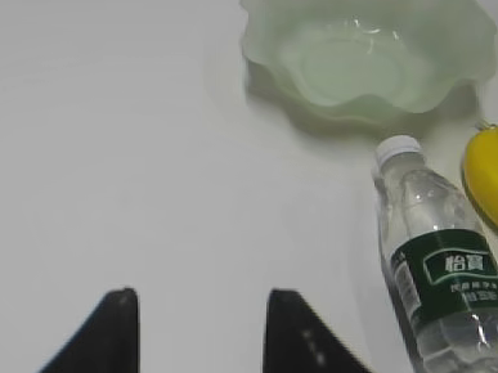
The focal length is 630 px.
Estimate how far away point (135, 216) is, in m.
0.44
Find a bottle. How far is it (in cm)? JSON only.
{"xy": [474, 337], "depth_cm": 32.8}
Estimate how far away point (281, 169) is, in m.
0.48
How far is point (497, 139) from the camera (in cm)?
47.1
